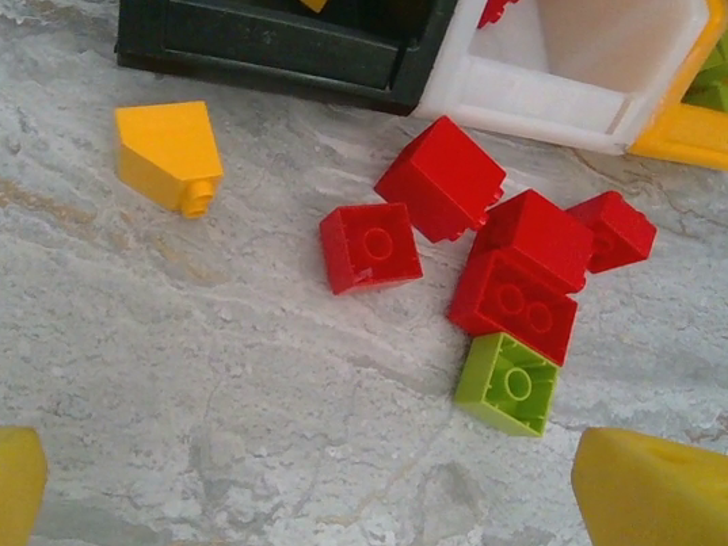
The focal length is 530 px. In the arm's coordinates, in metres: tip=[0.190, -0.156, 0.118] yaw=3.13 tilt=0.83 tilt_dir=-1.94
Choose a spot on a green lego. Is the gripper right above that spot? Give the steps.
Green lego: pixel (507, 384)
Where the gripper would land: (200, 445)
Gap right in the image ≈ 0.118 m
Gap up in the image ≈ 0.022 m
Image right, in the arm's axes = (cos(yaw), sin(yaw)) = (cos(3.13), sin(3.13)) = (-1.000, 0.012)
Image up, in the arm's axes = (-sin(yaw), cos(yaw)) = (-0.012, -1.000)
Move = gap right × image right + gap up × image up = 0.118 × (-1.000, 0.012) + 0.022 × (-0.012, -1.000) = (-0.118, -0.021) m
New position = tip + move = (0.190, -0.156) + (-0.118, -0.021) = (0.072, -0.177) m
Distance to move = √((-0.118)² + (-0.021)²) = 0.120 m
Lined up (within 0.02 m)? 0.120 ≥ 0.02, so no
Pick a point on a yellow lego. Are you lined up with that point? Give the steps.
Yellow lego: pixel (170, 153)
Where the gripper would land: (200, 445)
Gap right in the image ≈ -0.022 m
Gap up in the image ≈ 0.093 m
Image right, in the arm's axes = (cos(yaw), sin(yaw)) = (cos(3.13), sin(3.13)) = (-1.000, 0.012)
Image up, in the arm's axes = (-sin(yaw), cos(yaw)) = (-0.012, -1.000)
Move = gap right × image right + gap up × image up = -0.022 × (-1.000, 0.012) + 0.093 × (-0.012, -1.000) = (0.021, -0.093) m
New position = tip + move = (0.190, -0.156) + (0.021, -0.093) = (0.211, -0.249) m
Distance to move = √(0.021² + (-0.093)²) = 0.095 m
Lined up (within 0.02 m)? 0.095 ≥ 0.02, so no
